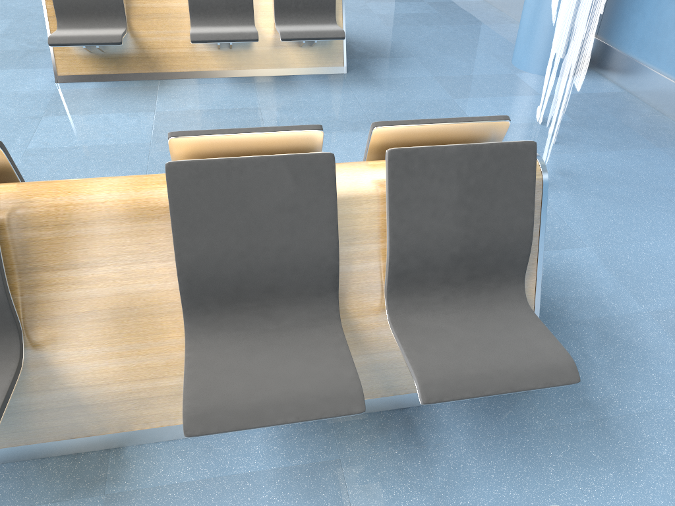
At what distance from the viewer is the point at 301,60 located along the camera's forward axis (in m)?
4.78

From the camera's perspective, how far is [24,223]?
5.51 feet

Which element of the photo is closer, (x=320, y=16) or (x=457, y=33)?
(x=320, y=16)

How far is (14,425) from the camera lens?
6.04 ft

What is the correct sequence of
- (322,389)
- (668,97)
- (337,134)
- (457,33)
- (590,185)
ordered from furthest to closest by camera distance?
(457,33), (668,97), (337,134), (590,185), (322,389)

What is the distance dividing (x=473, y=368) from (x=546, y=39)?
13.1 feet

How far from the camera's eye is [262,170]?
1705 millimetres

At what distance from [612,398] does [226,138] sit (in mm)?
1669

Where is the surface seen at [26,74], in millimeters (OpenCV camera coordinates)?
(-2444, -1402, 4596)

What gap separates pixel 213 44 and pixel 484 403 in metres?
3.65

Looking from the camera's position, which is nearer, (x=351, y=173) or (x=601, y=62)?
(x=351, y=173)

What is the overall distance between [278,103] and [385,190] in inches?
107

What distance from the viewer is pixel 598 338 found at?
242 cm

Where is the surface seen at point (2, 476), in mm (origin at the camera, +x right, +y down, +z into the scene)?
(-1048, 699, 1832)

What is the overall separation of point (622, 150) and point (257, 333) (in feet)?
10.2

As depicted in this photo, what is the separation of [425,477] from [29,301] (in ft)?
4.39

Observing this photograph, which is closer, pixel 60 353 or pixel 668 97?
pixel 60 353

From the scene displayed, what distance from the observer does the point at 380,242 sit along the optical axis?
191 cm

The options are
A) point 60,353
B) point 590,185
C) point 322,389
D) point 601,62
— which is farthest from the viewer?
point 601,62

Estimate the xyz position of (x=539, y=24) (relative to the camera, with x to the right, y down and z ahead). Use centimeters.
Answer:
(166, -188, 481)

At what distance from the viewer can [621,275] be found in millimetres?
2773

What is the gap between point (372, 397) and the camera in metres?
2.06

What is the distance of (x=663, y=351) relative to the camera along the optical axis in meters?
2.37
